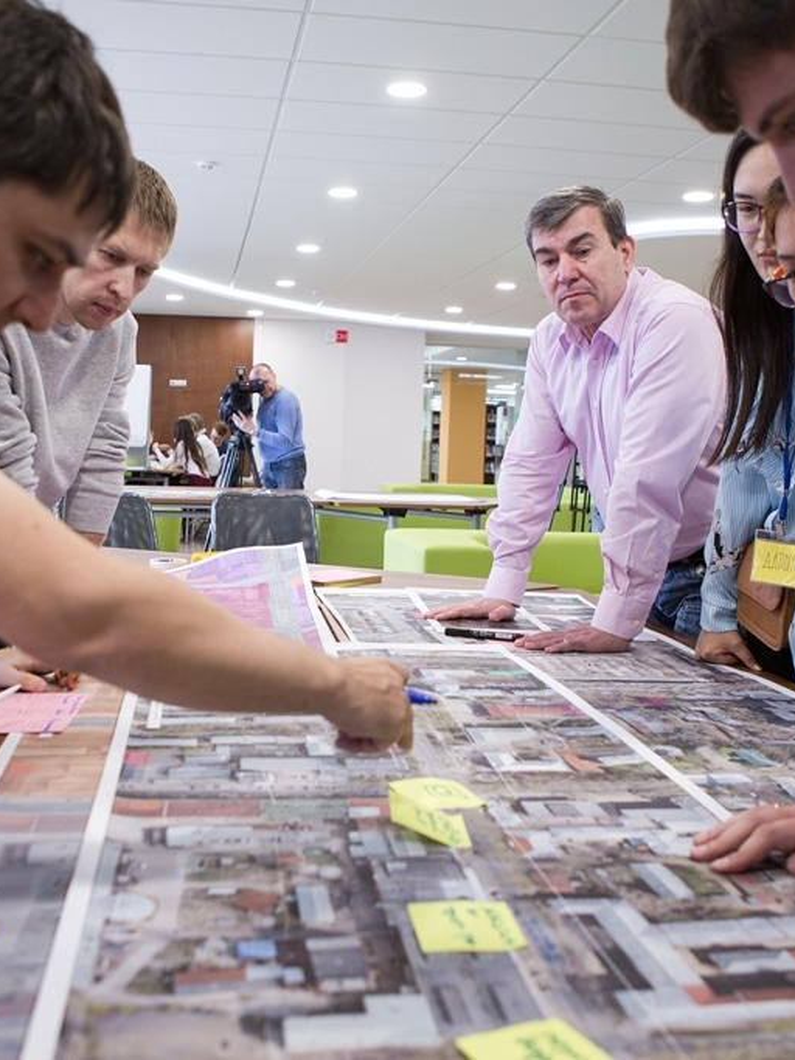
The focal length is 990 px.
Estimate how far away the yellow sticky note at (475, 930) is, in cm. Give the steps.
Edges: (411, 928), (520, 926)
Actual span: about 7.3 cm
Span in the image = sqrt((520 - 411)^2 + (928 - 926)^2) = 109 px
Distance = focal length * actual span / span in the image = 990 * 7.3 / 109 = 66.3 cm
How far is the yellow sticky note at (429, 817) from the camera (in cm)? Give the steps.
Edges: (388, 805), (470, 838)
Actual span: about 7.3 cm
Span in the image = sqrt((470 - 388)^2 + (838 - 805)^2) = 88 px
Distance = focal length * actual span / span in the image = 990 * 7.3 / 88 = 82.1 cm
